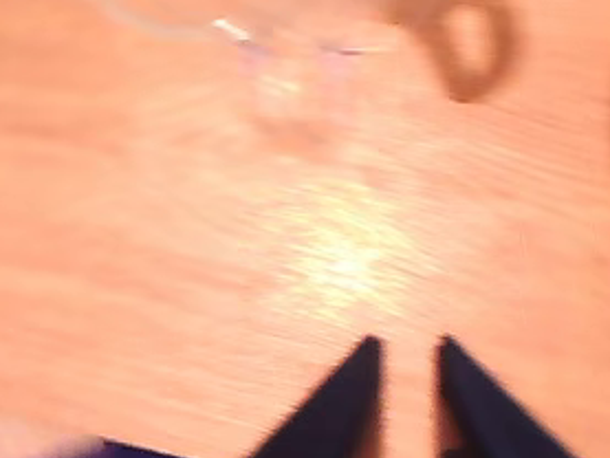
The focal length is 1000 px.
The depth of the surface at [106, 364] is 34.0 cm.
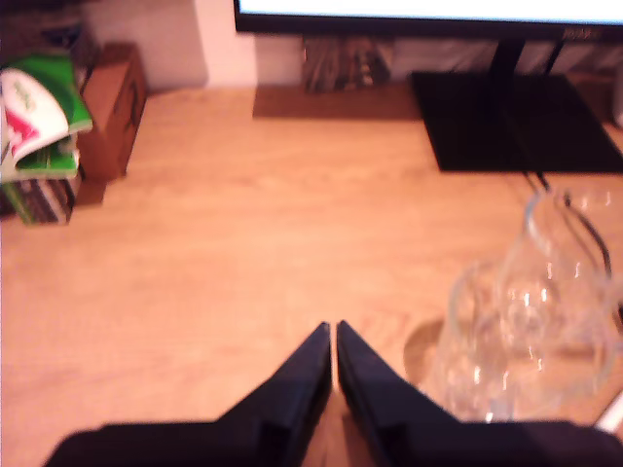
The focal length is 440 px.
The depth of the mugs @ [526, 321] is 29.7 cm.
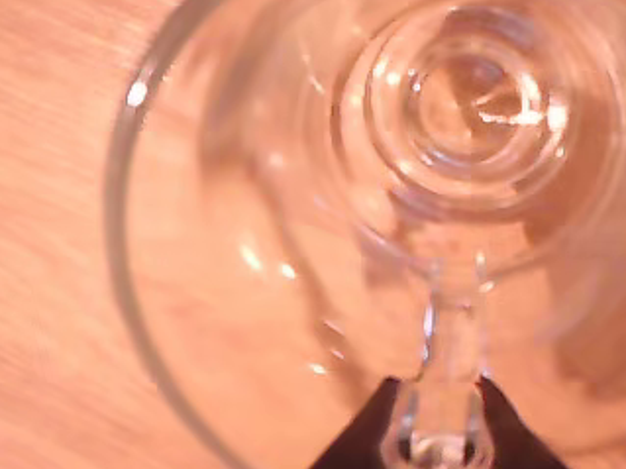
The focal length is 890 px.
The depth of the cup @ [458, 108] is 17.8 cm.
